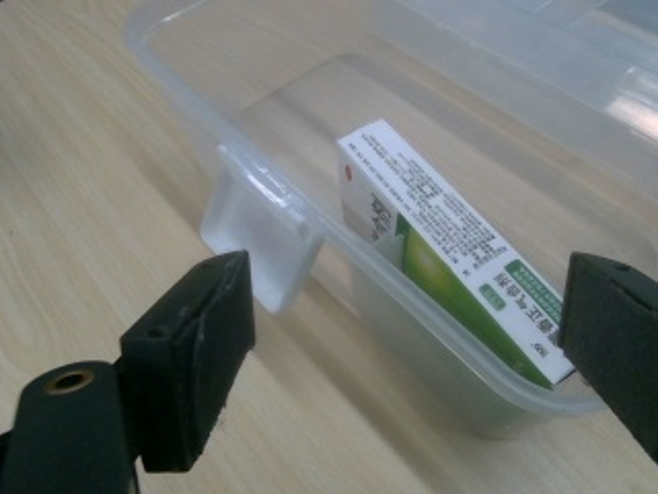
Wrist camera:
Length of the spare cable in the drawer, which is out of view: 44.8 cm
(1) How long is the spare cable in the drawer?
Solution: 44.8 cm
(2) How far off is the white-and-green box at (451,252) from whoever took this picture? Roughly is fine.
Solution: 7 inches.
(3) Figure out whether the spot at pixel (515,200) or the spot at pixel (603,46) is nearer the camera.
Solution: The spot at pixel (515,200).
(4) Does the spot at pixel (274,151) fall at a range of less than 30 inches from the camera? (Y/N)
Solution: Y.
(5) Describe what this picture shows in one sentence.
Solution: A white and green carton with Chinese writing sits inside a clear plastic container on a light wood-grain surface, with dark gripper fingers at the edges of the view.
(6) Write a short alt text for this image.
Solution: Gripper over carton in clear plastic bin
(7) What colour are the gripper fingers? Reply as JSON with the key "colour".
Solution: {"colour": "black"}
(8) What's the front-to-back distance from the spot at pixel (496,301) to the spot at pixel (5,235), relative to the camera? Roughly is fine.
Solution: 7 inches.
